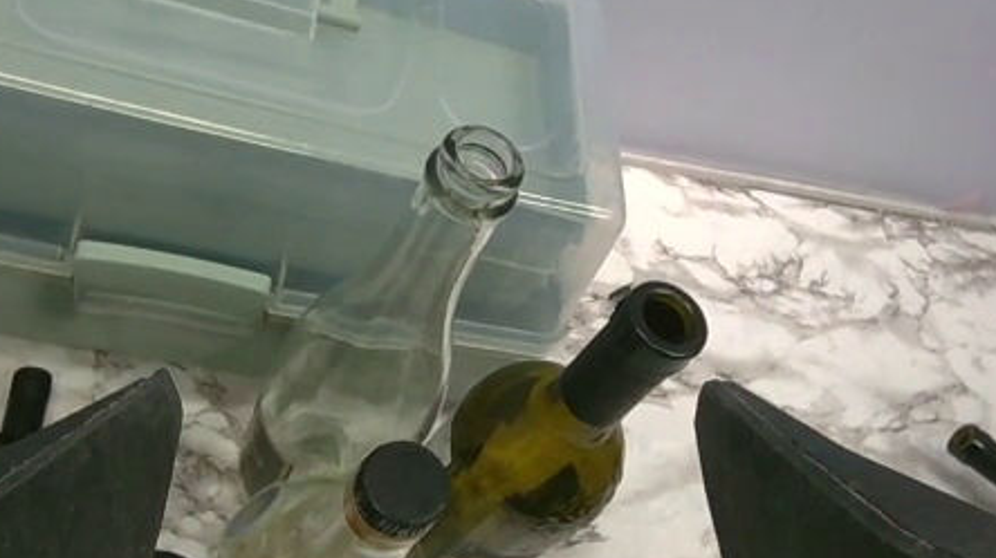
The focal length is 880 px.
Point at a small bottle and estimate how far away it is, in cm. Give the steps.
Location: (537, 435)
Edge pixels: (510, 365), (600, 509)
Apparent size = sqrt((600 - 510)^2 + (509 - 365)^2) = 170 px
True size ≈ 6.8 cm
Distance = focal length * true size / apparent size = 880 * 6.8 / 170 = 35.2 cm
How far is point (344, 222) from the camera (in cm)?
41.7
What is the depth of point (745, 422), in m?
0.12
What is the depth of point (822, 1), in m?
0.65
